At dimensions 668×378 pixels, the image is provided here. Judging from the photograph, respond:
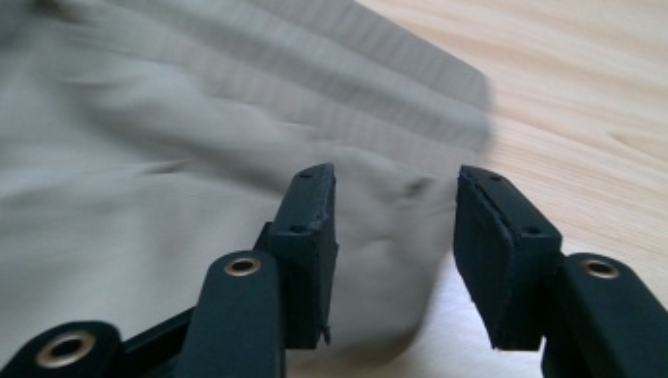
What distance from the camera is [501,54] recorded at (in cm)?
20.2

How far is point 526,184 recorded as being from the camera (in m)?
0.17

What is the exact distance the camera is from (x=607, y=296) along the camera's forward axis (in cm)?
6.2

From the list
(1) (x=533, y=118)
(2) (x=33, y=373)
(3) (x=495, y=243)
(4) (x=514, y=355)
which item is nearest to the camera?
(2) (x=33, y=373)

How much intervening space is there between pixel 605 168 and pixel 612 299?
131 mm

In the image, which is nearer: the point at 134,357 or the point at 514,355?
the point at 134,357

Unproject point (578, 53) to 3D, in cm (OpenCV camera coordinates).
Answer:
(12.3, -6.9, 20.2)

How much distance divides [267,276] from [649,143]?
0.607ft

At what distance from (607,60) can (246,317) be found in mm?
219

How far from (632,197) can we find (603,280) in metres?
0.12

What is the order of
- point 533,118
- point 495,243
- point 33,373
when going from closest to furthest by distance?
point 33,373 < point 495,243 < point 533,118

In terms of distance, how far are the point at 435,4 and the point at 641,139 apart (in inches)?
4.78

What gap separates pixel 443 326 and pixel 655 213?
0.10 metres

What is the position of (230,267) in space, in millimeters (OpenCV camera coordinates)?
(-18, 14, 75)

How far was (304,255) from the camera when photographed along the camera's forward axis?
3.03 inches

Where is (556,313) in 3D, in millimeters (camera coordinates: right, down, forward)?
(39, 22, 71)

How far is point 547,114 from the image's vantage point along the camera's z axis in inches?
7.21

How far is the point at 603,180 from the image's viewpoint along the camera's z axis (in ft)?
0.54

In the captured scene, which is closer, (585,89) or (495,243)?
(495,243)

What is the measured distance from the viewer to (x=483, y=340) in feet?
0.45

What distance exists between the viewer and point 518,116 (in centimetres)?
18.3

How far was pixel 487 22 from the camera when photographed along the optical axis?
21.4 centimetres

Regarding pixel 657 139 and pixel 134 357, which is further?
pixel 657 139
